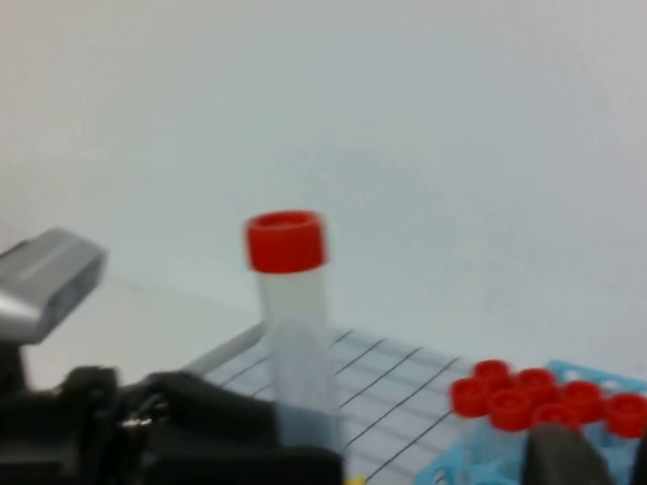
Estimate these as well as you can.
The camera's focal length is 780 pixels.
Input: Need depth of the point at 581,42 from the camera.
Output: 23.4 inches
Input: In this picture, how far from the camera is the point at 398,436?
Output: 26.2 inches
Input: Give me the depth of the point at 459,61.
Output: 26.2 inches
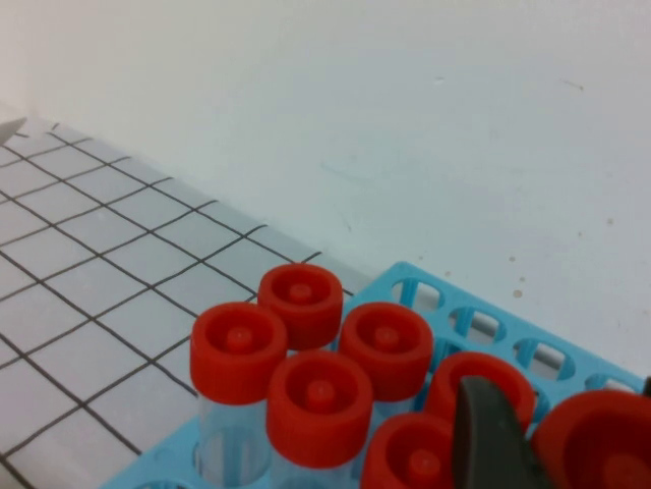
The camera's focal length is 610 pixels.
Input: Need depth of the point at 257,56 from the camera.
Output: 14.3 inches
Input: In this picture, how far from the camera is the point at 597,193?
Output: 10.9 inches
Input: Give me the depth of the point at 416,335.
Output: 7.3 inches
